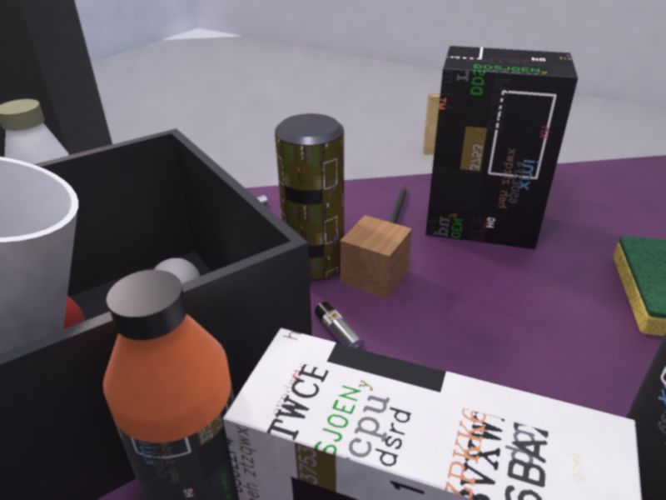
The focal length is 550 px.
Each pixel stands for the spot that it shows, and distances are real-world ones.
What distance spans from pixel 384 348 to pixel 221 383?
18.7 cm

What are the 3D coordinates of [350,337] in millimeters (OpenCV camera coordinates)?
(12, 64, 403)

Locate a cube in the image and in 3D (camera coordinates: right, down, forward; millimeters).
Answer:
[375, 256], at (34, 5, 441)

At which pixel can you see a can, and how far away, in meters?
(313, 187), 0.420 meters

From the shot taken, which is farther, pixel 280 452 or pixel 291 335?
pixel 291 335

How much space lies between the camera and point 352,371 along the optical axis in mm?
274

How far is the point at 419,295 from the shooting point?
0.462 metres

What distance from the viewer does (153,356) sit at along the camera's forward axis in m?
0.228

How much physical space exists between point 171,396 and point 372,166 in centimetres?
253.2

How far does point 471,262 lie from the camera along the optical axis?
0.498m

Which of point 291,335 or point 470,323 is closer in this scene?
point 291,335

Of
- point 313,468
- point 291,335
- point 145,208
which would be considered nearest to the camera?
point 313,468

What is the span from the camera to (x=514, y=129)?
1.486ft

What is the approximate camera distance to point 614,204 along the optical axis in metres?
0.576

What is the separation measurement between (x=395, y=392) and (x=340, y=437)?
36 mm

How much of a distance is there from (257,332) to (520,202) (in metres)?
0.280

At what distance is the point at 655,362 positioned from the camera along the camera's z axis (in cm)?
29.4

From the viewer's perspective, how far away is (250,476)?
0.274 m

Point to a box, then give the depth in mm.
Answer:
[498,142], 463 mm

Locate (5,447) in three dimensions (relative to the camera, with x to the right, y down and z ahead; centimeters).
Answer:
(-15.8, 9.5, 26.6)

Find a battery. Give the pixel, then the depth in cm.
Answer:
(338, 326), 41.4 cm
